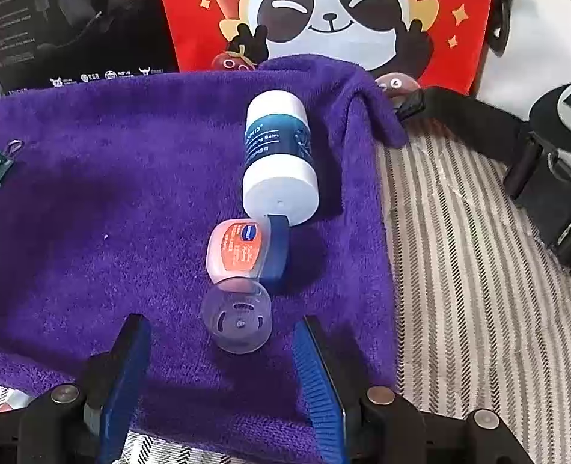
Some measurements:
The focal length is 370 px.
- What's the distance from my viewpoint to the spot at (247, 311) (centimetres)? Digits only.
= 14.7
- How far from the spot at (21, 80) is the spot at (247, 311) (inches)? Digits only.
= 13.0
